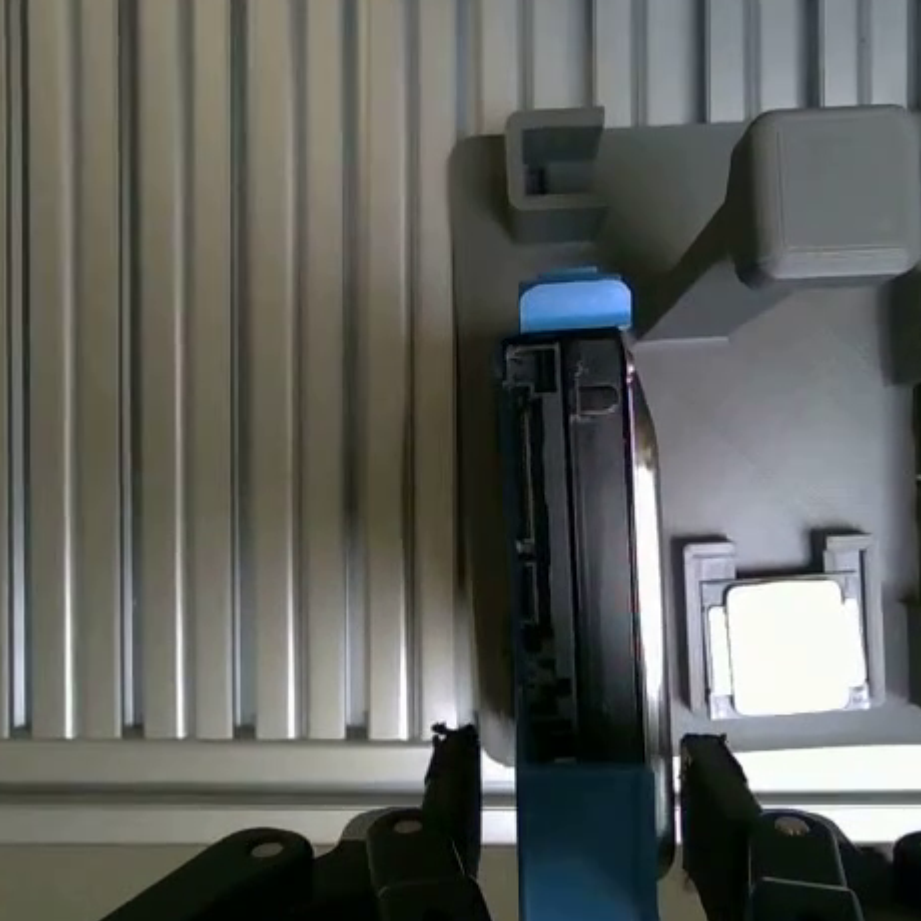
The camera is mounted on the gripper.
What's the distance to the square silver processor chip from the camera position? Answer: 25.3 centimeters.
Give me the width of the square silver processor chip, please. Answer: 4.9 centimeters.
